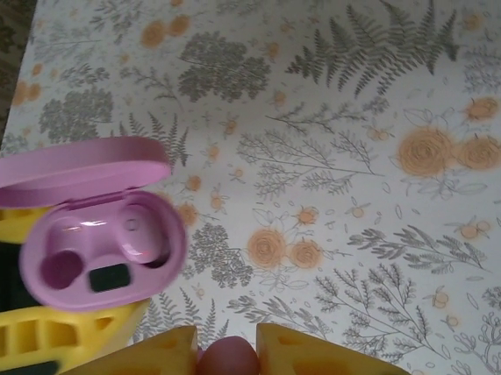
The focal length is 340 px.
- If the photo were mistakenly rotated 180 degrees and then flipped left-to-right, which side of centre would the lid @ x=82, y=159 be on, right or left?
- left
- If detections are sorted by top-left-origin y in ascending order, which comes first, the pink earbud @ x=141, y=237 or the lid @ x=82, y=159?
- the lid
- Sorting the pink earbud @ x=141, y=237 and the lid @ x=82, y=159 by pixel row counted from the top, largest first, which ends up first in the list: the lid @ x=82, y=159 or the pink earbud @ x=141, y=237?
- the pink earbud
- Is the left half of the image free of the pink earbud @ x=141, y=237?
- no
